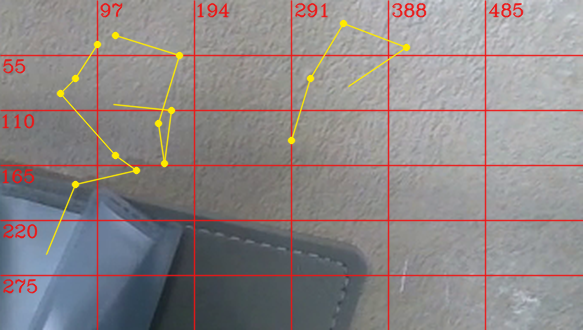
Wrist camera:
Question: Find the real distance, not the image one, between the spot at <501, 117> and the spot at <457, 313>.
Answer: I'd say 39 mm.

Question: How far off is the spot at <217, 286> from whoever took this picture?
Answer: Roughly 147 mm.

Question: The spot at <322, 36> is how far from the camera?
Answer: I'd estimate 136 mm.

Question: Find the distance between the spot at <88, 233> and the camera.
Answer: Around 139 mm.

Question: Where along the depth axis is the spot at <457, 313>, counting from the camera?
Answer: Around 150 mm.

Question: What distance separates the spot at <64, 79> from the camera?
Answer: Approximately 135 mm.

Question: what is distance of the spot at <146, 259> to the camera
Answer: That's 140 mm.

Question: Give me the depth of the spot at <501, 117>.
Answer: 141 mm or so.

